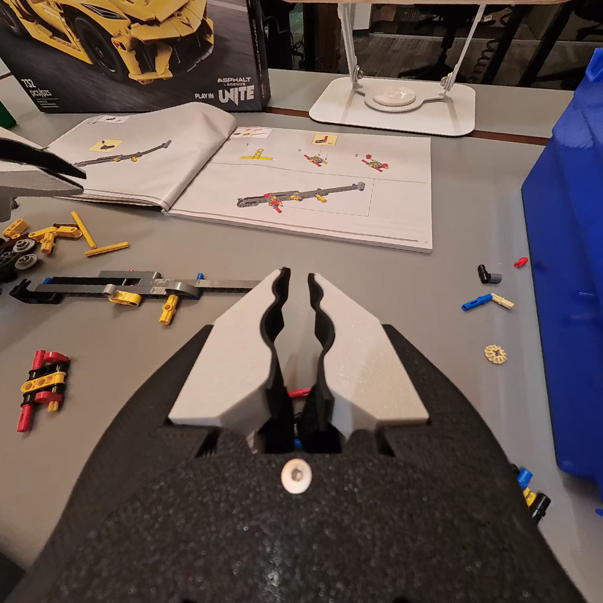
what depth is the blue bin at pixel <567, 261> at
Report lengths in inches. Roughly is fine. I'd say 7 in.
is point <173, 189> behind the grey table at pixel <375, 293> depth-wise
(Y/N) Y
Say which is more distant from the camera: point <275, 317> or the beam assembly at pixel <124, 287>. The beam assembly at pixel <124, 287> sits farther back.
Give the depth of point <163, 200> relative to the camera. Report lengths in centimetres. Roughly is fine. Maybe 26 cm.
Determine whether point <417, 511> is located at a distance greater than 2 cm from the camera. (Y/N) Y
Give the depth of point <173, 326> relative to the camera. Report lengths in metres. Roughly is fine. Close to 0.20 m.
